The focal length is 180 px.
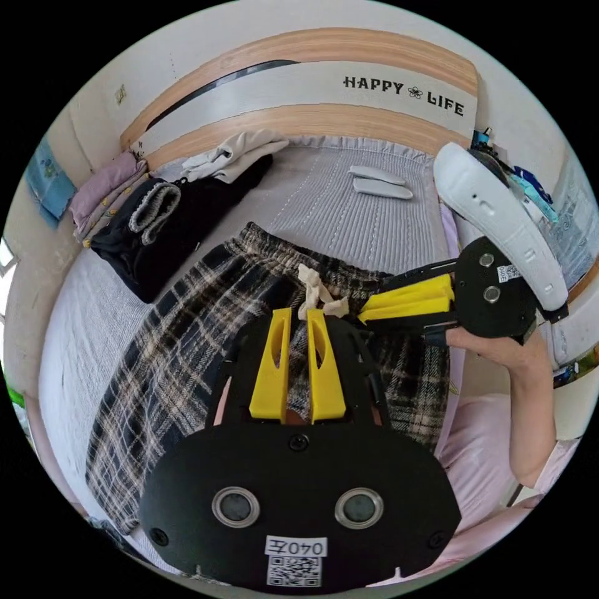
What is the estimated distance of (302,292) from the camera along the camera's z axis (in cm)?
23.4

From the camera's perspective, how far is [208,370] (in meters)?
0.192

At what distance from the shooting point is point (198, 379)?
18.9 centimetres

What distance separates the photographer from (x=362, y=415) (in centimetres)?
5.9

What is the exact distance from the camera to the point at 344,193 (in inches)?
14.83

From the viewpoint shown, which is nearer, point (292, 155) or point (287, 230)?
point (287, 230)

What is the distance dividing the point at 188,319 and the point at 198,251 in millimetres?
174

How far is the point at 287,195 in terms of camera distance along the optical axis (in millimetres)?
395

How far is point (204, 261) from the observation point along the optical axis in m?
0.279

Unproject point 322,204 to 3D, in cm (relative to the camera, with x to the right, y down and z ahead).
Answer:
(4.1, -22.5, 36.0)

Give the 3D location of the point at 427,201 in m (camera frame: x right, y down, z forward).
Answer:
(0.320, -0.267, 0.340)

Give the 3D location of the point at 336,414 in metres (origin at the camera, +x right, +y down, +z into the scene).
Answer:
(0.013, 0.044, 0.061)

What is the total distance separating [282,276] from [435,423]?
0.281 m

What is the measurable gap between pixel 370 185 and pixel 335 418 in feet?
1.569

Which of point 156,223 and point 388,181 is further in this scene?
point 388,181

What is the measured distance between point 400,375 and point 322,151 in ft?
2.306

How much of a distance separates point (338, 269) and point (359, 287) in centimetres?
4.8

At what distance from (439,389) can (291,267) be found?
258 mm

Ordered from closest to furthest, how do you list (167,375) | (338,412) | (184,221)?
(338,412)
(167,375)
(184,221)

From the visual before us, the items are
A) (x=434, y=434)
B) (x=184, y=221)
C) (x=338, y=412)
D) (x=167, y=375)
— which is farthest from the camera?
(x=184, y=221)

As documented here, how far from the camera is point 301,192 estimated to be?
0.393 metres

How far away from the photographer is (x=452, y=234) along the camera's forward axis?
0.293 meters

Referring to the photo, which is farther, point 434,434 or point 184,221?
point 184,221
